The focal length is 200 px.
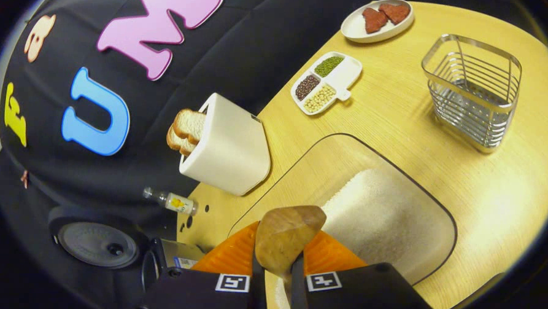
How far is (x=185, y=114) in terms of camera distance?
0.371 meters

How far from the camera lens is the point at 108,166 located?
1.926 ft

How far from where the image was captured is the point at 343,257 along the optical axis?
88 millimetres

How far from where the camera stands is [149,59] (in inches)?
17.29

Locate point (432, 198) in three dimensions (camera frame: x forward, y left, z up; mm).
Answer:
(156, -168, -59)

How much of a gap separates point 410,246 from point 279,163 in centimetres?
29.7

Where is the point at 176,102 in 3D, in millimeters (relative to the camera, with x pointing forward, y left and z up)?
(549, 309, 179)

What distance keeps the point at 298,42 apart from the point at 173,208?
725 millimetres

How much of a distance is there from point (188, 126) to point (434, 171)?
1.301ft

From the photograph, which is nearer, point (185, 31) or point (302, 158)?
point (302, 158)

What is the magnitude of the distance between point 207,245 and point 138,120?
49.0 cm

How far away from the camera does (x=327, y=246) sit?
0.103 meters

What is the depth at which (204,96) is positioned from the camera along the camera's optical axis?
0.568 m

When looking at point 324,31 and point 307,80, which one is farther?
point 324,31

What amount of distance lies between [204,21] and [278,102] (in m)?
0.363

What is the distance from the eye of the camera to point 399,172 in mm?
203

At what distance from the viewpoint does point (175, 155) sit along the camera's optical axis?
654 mm

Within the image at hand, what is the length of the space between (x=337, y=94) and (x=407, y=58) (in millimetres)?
154

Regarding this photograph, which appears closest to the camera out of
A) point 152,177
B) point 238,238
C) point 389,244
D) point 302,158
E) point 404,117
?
point 238,238

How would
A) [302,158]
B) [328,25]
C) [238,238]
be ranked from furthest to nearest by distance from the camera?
[328,25], [302,158], [238,238]

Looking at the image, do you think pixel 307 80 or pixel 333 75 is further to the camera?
pixel 307 80

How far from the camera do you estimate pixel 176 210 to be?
557mm

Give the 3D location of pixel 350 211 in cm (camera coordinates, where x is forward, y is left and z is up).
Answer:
(23.3, -9.8, -8.5)
